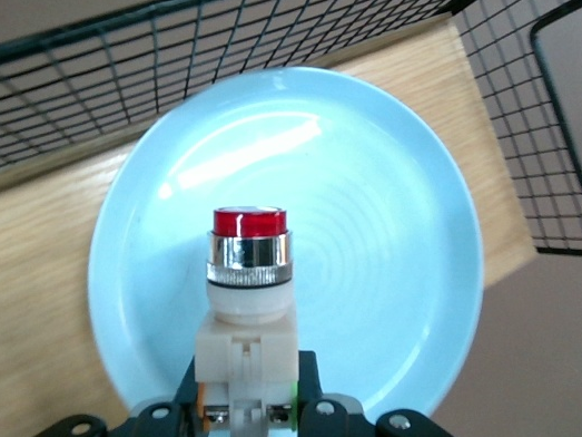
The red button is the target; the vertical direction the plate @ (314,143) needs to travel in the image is down.
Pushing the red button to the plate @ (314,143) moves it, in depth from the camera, farther
